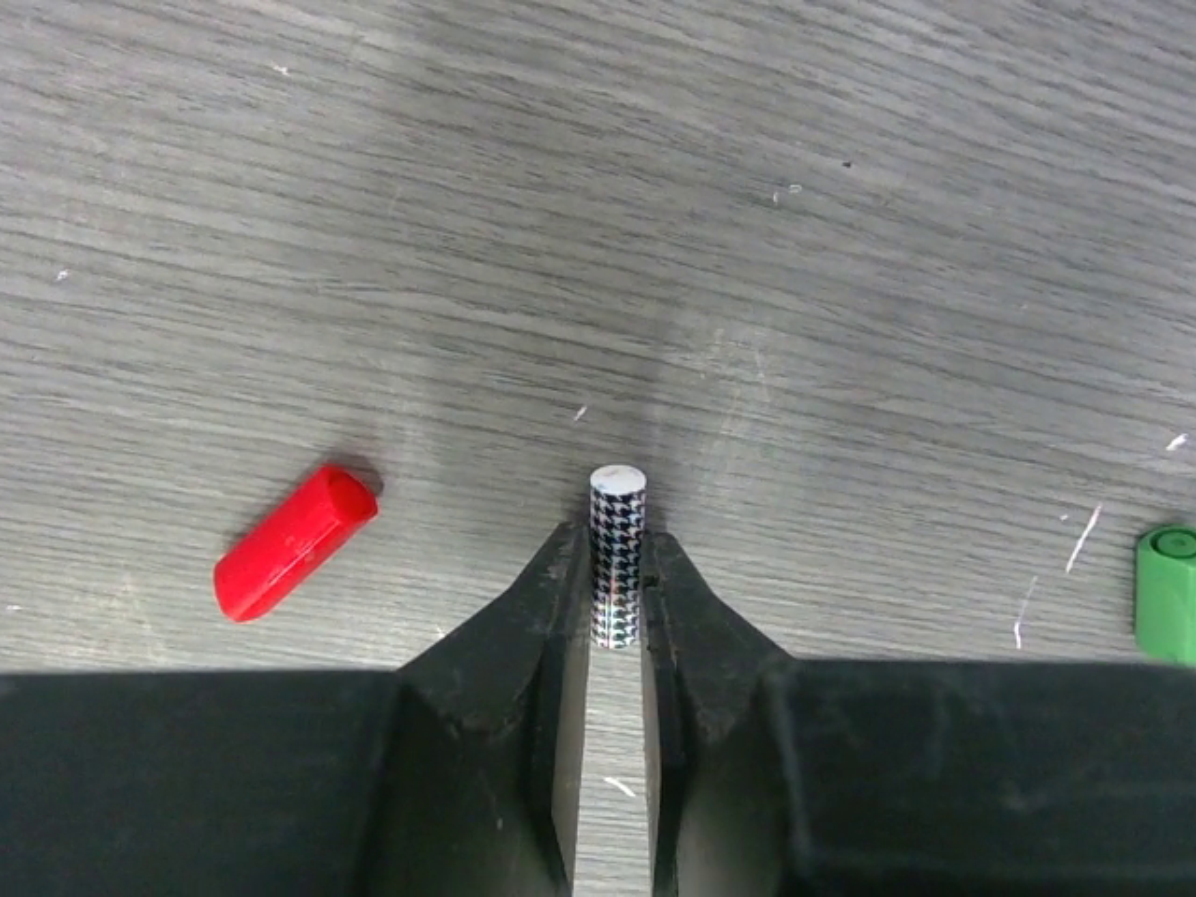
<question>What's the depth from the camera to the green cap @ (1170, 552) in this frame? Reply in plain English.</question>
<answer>It's about 16 centimeters away.</answer>
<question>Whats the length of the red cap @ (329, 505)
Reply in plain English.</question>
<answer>Maybe 3 centimeters.</answer>
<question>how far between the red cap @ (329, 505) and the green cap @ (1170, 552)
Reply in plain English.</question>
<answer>approx 16 centimeters</answer>
